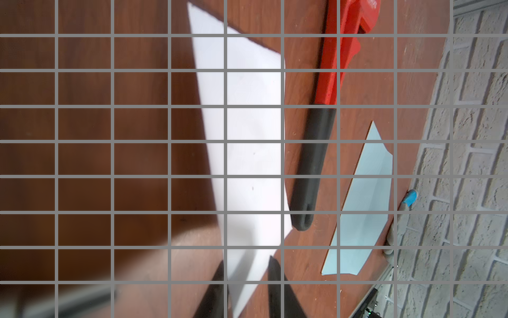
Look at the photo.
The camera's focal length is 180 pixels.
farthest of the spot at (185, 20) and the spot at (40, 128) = spot at (185, 20)
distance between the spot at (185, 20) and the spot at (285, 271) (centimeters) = 21.2
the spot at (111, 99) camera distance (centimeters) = 7.7
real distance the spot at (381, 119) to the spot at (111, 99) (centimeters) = 35.7
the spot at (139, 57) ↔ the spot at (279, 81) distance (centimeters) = 8.7
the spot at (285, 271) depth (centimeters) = 19.0
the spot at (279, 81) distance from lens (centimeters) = 13.0
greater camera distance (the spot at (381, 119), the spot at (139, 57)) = spot at (381, 119)
